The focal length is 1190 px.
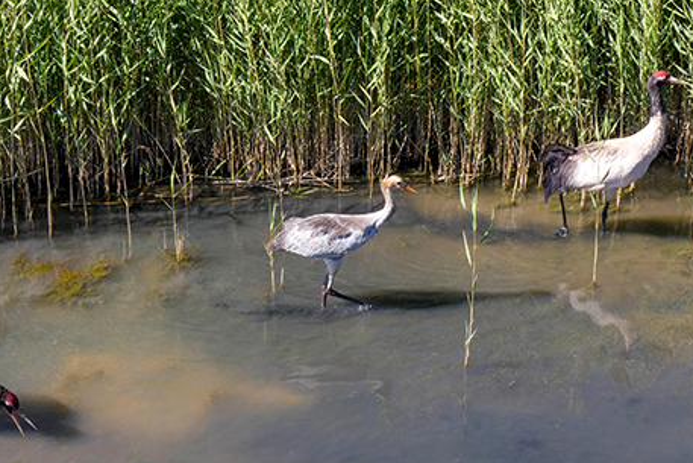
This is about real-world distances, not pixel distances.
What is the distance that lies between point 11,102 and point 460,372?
377cm

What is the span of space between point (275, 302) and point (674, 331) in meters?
2.47

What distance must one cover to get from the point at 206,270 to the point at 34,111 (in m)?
1.84

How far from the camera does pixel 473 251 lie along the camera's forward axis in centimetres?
830

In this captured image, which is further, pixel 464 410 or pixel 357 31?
pixel 357 31

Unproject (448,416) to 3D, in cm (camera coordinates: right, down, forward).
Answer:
(54, 99, 646)

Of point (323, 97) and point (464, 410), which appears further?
point (323, 97)

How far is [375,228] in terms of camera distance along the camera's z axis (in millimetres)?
7637

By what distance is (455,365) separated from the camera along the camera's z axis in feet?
22.8

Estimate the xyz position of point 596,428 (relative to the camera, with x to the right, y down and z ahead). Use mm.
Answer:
(1314, 1035, 6363)

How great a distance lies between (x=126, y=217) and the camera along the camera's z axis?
8652 mm

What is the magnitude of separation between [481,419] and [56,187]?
13.1 feet

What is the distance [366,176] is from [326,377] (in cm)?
290

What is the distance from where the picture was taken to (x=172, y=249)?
8319 mm

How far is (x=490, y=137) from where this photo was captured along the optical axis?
383 inches

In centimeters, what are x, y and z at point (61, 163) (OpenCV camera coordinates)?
(-229, -55, 952)

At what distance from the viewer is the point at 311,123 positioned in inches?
364

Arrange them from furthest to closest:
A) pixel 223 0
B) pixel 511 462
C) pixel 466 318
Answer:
pixel 223 0 > pixel 466 318 > pixel 511 462

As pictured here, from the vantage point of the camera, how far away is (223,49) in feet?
28.8

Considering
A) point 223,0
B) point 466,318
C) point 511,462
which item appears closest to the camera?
point 511,462

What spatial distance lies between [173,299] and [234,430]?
156 cm

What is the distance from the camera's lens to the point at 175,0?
879cm

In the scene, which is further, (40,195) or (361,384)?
(40,195)
